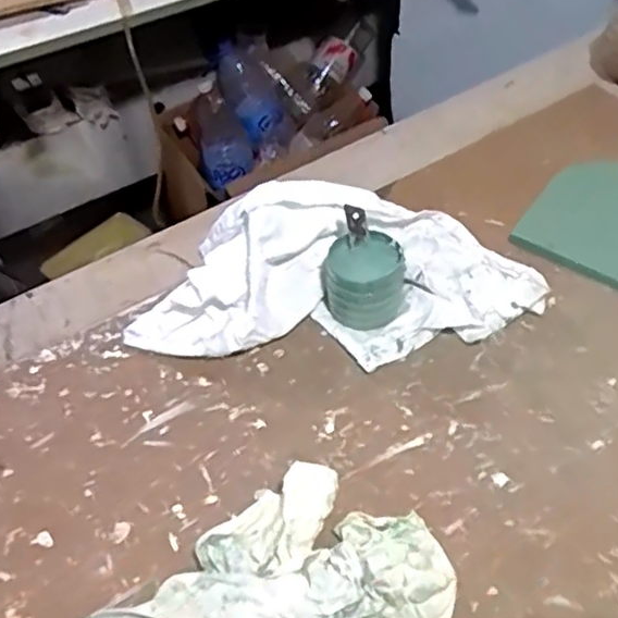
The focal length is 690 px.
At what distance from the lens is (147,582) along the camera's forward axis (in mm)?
486

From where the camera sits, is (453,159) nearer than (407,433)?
No

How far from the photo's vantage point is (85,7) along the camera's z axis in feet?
3.731

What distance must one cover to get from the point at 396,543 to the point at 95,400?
28.3 cm

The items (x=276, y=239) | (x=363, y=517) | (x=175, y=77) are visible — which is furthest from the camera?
(x=175, y=77)

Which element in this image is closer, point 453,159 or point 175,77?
point 453,159

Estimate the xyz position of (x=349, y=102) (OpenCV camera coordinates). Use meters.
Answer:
(0.094, -0.474, 1.575)

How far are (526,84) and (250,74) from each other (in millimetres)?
829

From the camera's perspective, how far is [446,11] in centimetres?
138.3

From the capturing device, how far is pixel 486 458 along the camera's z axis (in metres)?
0.527

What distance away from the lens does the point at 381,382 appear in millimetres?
579

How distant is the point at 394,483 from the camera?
0.518 m

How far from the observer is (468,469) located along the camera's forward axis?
52.2 cm

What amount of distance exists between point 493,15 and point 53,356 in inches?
46.35

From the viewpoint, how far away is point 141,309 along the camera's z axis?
64.4 centimetres

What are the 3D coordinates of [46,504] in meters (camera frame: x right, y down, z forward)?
(-0.199, 0.148, 0.532)

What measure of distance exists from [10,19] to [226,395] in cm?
87.8

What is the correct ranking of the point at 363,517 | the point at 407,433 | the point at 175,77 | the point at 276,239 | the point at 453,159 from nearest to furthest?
the point at 363,517 → the point at 407,433 → the point at 276,239 → the point at 453,159 → the point at 175,77

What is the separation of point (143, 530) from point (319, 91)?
4.391ft

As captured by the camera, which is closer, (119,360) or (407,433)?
(407,433)

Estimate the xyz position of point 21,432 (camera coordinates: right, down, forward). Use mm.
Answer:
(-233, 100, 568)

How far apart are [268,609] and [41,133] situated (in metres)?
1.433

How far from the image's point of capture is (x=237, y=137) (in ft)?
5.139
